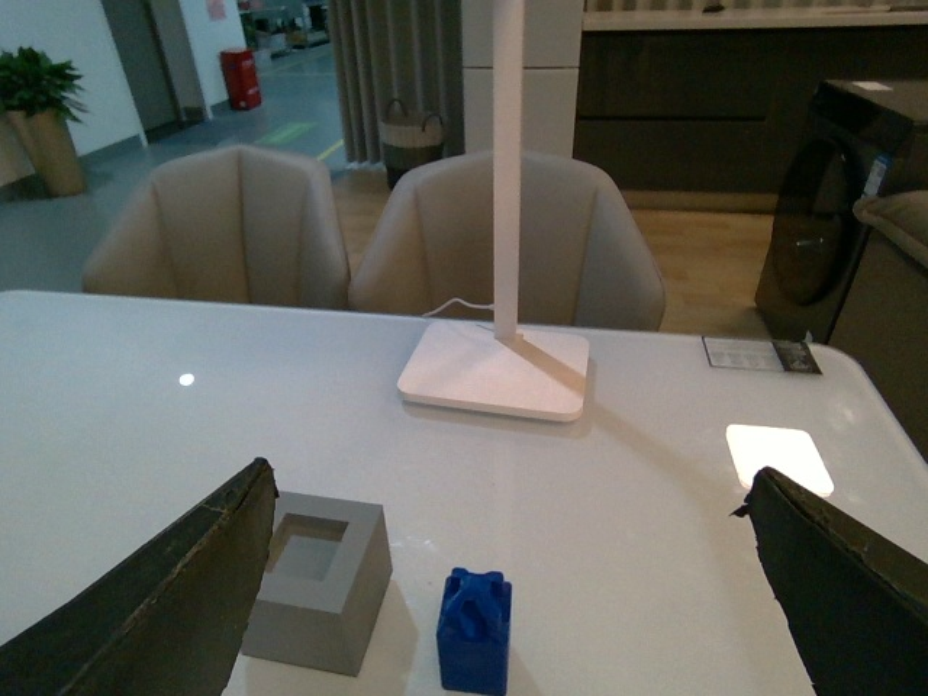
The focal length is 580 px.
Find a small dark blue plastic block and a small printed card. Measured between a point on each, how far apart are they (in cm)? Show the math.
Small dark blue plastic block: pixel (471, 634), depth ≈ 35.6 cm
Small printed card: pixel (775, 355), depth ≈ 72.8 cm
Offset across the image ≈ 42.5 cm
Depth offset = 72.8 − 35.6 = 37.2 cm
Distance = √(offset across the image² + depth offset²) = √(42.5² + 37.2²) = 56.5 cm
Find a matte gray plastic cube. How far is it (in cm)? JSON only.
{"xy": [326, 573], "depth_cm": 38.6}
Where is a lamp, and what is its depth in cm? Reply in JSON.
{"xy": [511, 370], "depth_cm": 68.8}
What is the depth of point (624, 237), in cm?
87.8
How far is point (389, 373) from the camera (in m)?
0.741
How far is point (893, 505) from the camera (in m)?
0.539
